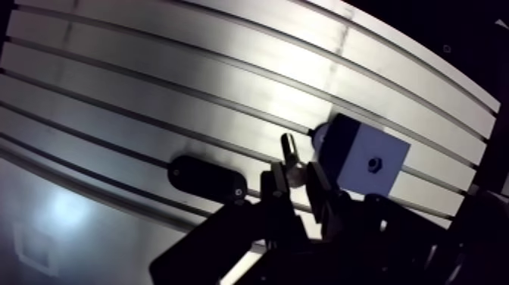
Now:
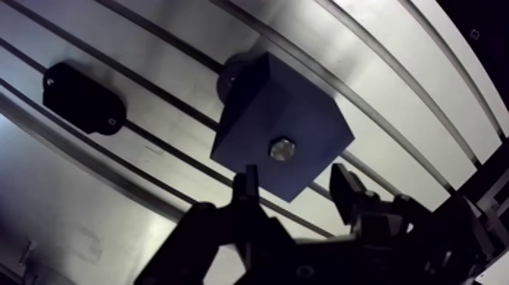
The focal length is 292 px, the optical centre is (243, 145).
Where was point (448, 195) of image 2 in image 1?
[474, 170]
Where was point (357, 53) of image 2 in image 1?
[389, 97]
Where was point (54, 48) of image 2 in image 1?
[174, 145]
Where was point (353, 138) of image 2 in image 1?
[409, 145]
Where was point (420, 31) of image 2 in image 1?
[419, 68]
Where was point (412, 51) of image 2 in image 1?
[419, 83]
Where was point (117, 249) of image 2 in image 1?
out of view
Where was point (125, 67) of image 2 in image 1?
[240, 149]
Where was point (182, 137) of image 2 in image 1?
[292, 190]
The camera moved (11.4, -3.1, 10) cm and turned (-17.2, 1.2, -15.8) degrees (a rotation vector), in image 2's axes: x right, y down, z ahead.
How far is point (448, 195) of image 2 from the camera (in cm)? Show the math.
Same point in image 1: (474, 170)
Lens distortion: too large to triangulate
Estimated depth ≈ 30.5 cm
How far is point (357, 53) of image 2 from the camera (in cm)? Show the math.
Same point in image 1: (389, 97)
Lens distortion: too large to triangulate
Estimated depth ≈ 22.8 cm
